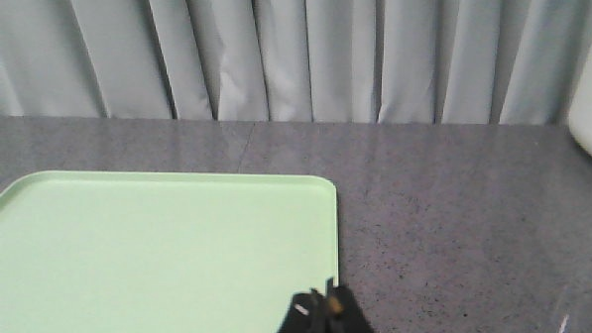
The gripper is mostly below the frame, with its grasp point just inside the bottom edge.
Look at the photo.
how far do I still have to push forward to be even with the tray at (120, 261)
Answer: Roughly 321 millimeters.
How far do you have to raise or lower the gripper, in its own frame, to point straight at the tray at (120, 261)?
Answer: 155 millimeters down.
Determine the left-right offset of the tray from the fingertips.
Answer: 192 millimeters left.
